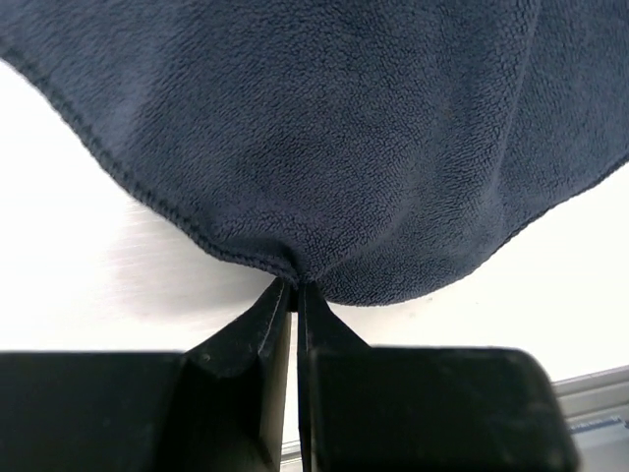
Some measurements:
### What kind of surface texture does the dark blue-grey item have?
soft, fuzzy pile

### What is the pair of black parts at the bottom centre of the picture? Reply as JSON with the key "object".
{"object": "gripper fingers"}

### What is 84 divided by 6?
14

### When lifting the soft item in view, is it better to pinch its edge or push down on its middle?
pinch its edge

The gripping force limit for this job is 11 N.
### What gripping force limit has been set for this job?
The gripping force limit is 11 N.

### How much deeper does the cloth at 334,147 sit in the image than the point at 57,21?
~3.0 cm

